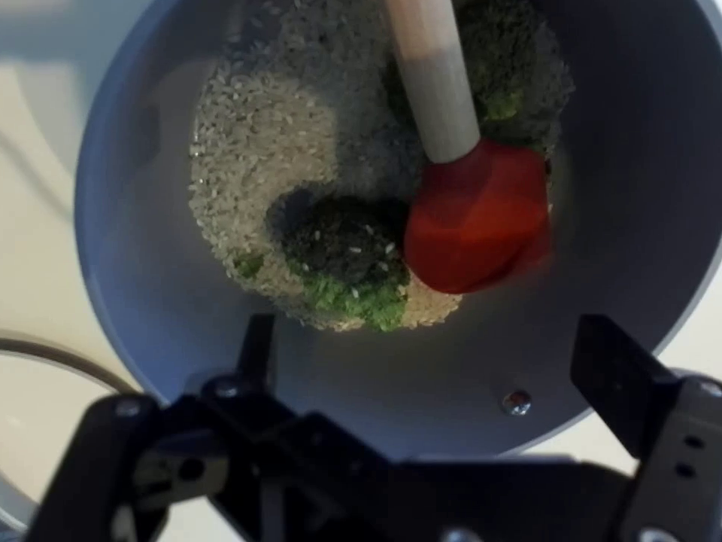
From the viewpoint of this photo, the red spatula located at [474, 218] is 8.4 in away.
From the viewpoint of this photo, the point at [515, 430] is 9.4 in away.
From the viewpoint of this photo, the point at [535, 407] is 9.5 in away.
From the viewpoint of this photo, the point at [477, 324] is 11.3 in away.
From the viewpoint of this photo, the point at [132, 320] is 6.8 in away.
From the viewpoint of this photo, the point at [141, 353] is 6.8 in away.
